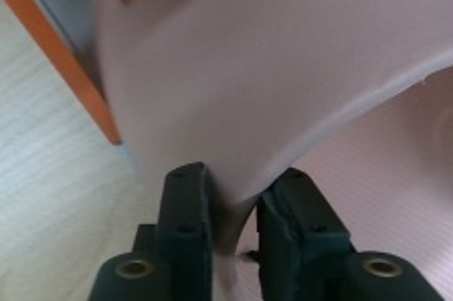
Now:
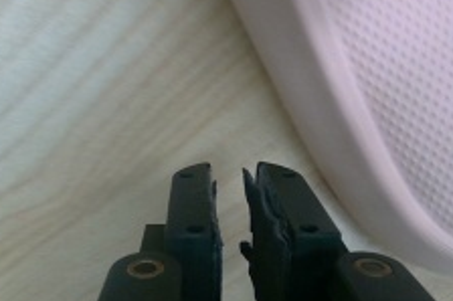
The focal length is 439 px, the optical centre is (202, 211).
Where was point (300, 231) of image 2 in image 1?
on the gripper
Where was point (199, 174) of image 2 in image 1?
on the gripper
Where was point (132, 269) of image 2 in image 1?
on the gripper
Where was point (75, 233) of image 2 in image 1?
out of view
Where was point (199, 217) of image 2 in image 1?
on the gripper
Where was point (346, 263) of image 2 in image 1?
on the gripper
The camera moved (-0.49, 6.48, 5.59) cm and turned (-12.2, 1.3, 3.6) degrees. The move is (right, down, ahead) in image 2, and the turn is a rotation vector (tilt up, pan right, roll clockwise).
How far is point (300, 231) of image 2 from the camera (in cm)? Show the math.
Match in image 1: it moves with the camera, so can't triangulate
Depth: about 8.1 cm
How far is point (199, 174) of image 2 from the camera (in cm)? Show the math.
Match in image 1: it moves with the camera, so can't triangulate
Depth: about 10.2 cm
